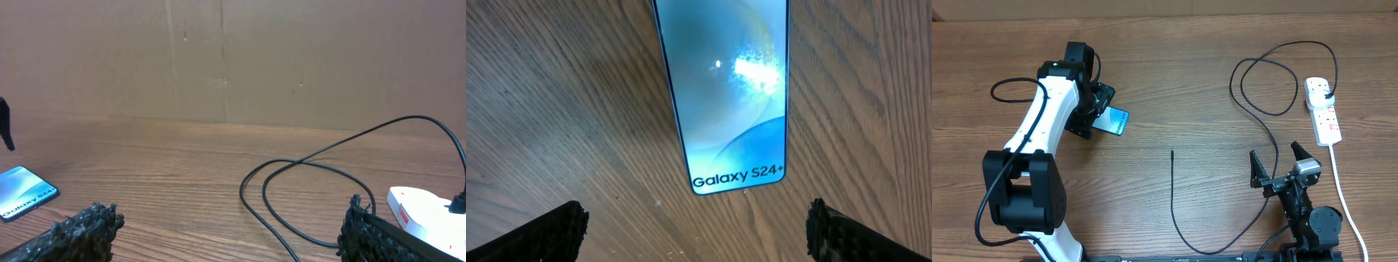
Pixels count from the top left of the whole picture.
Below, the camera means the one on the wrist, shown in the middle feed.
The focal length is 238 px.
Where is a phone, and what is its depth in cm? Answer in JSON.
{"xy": [724, 95], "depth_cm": 15.1}
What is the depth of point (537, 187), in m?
0.18
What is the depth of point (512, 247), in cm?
6.2
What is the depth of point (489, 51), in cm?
13.6
